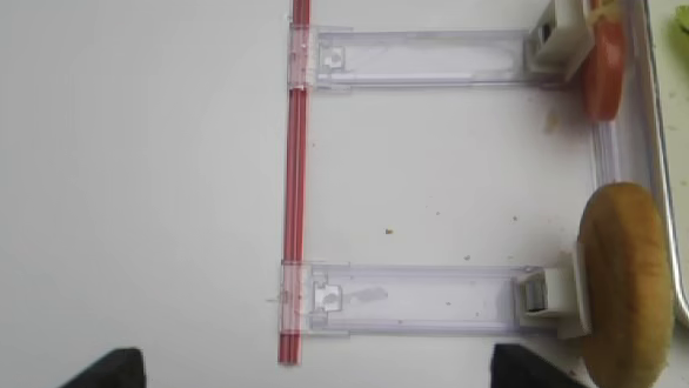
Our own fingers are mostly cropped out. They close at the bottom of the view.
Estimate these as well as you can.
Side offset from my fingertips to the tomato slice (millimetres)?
It comes to 133 millimeters right.
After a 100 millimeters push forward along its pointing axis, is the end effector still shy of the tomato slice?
yes
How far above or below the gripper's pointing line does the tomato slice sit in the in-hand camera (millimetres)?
Offset is 56 millimeters up.
